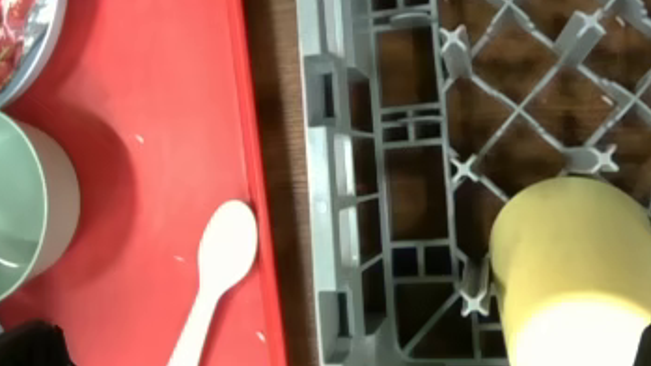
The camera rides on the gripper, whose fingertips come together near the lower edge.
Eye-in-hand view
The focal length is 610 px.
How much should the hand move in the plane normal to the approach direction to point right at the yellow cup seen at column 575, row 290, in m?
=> Right by 0.080 metres and down by 0.069 metres.
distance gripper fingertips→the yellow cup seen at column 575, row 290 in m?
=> About 0.145 metres.
